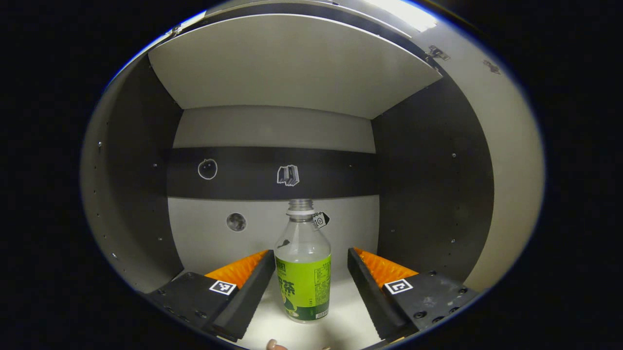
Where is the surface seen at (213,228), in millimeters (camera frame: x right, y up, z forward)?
(-190, -116, 247)

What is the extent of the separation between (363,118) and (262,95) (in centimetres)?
26.8

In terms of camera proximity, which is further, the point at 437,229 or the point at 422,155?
the point at 422,155

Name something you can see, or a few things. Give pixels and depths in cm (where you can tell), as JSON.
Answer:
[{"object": "back wall", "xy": [272, 228], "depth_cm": 27.8}, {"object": "clear bottle", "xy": [302, 272]}]

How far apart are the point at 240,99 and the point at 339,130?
0.795 feet

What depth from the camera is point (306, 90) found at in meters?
0.263

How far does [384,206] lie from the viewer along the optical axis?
0.345 meters

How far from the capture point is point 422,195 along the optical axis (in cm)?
23.9

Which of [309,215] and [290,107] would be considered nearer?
[309,215]

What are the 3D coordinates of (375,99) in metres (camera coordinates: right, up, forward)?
(0.142, 0.194, 0.286)

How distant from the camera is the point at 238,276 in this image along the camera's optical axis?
0.090 metres

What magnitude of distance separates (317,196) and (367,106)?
0.264 metres

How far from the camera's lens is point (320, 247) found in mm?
144

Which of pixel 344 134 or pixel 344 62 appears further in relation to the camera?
pixel 344 134

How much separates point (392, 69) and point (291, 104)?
230 millimetres

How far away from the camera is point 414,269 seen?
0.217 m

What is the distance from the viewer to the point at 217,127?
273 mm

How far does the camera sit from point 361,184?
0.344 meters
